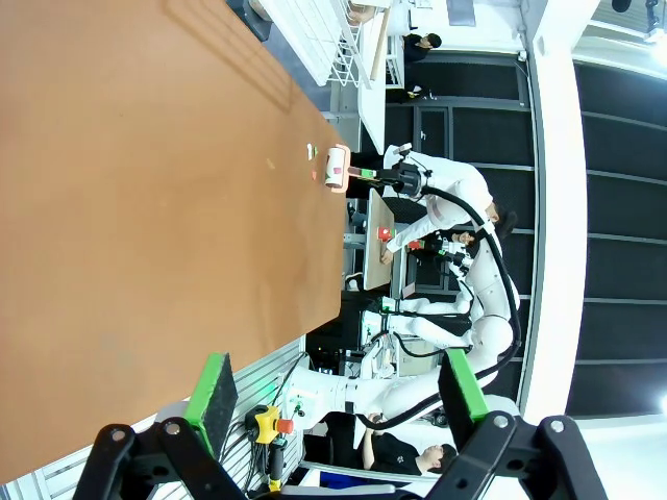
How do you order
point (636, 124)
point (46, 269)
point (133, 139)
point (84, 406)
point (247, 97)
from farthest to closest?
point (636, 124) > point (247, 97) > point (133, 139) > point (84, 406) > point (46, 269)

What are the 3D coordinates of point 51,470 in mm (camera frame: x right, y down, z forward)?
(-335, 256, 304)

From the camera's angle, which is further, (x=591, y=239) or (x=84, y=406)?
(x=591, y=239)

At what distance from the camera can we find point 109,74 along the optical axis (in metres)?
0.308

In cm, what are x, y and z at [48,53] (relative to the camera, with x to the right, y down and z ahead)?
(-25.1, -17.8, 22.9)

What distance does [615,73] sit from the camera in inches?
104.30

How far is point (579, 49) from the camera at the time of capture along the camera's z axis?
8.881ft

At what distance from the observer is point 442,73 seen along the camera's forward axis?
10.659 feet

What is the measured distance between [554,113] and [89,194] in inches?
137.66

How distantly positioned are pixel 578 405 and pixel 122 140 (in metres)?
3.764

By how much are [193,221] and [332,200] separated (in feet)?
2.255

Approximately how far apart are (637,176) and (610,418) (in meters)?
2.286

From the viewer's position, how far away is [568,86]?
2717 millimetres

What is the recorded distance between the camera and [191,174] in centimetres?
46.9

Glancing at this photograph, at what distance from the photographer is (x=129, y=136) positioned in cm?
35.4

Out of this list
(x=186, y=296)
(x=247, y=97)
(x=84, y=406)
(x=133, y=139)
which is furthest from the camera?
(x=247, y=97)

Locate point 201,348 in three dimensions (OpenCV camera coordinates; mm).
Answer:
(-188, 133, 508)

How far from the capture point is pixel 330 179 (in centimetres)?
98.9

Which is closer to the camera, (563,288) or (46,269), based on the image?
(46,269)

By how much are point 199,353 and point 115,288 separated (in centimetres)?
19.2

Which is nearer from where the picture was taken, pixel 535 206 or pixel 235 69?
pixel 235 69

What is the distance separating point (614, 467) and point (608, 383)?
0.800 meters

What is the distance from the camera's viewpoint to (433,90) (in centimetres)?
327.1
